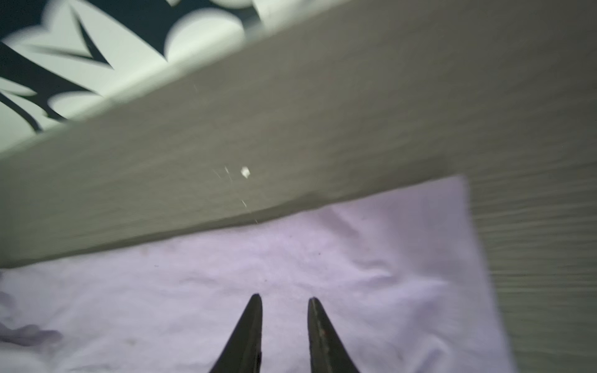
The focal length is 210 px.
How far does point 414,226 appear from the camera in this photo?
0.431 feet

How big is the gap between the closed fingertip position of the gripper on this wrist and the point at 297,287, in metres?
0.065

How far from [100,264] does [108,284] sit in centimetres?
2.4

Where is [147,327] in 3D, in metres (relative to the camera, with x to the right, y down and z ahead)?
(-0.140, 0.131, 0.209)

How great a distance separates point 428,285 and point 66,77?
1.285 ft

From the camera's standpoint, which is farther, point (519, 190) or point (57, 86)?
point (57, 86)

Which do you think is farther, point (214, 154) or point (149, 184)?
point (149, 184)

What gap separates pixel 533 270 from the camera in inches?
4.37

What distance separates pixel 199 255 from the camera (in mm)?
190

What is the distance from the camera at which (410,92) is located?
138 mm

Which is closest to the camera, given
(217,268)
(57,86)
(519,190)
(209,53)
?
(519,190)

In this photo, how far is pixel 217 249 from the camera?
18.3 cm

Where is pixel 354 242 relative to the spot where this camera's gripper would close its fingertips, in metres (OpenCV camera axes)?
(0.047, -0.015, 0.049)

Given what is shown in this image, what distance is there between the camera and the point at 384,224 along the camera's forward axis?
137mm

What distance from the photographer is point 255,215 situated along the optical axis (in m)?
0.172

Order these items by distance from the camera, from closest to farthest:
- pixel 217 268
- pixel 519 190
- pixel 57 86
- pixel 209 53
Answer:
1. pixel 519 190
2. pixel 217 268
3. pixel 209 53
4. pixel 57 86

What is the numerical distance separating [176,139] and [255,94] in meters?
0.094

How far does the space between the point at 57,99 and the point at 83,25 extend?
0.144 meters

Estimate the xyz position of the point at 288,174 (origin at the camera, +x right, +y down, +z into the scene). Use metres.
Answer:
(0.001, -0.009, 0.164)

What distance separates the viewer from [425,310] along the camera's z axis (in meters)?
0.127

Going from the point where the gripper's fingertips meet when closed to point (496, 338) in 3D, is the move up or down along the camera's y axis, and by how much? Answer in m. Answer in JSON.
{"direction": "down", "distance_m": 0.027}

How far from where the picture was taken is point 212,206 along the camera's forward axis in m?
0.188

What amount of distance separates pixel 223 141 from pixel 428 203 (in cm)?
16.5

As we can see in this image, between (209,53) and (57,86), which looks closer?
(209,53)

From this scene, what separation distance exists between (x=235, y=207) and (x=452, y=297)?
0.159 meters

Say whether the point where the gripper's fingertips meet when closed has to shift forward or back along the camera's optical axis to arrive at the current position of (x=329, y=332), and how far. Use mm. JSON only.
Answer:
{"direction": "back", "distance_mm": 23}

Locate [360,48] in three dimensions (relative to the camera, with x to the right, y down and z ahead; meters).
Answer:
(0.053, -0.095, 0.152)
